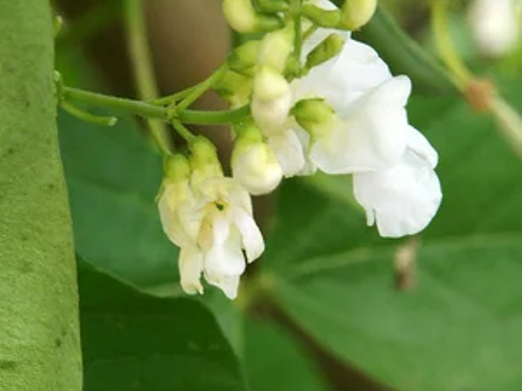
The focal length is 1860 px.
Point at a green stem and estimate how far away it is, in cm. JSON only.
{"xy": [153, 108], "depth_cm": 27.2}
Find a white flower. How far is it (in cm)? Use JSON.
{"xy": [209, 223], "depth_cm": 26.8}
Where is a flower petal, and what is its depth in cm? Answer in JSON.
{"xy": [366, 131], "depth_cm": 26.1}
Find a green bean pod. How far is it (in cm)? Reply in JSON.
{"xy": [7, 291], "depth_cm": 26.5}
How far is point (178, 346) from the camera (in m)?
0.315
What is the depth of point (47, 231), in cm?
26.7
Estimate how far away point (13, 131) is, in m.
0.266
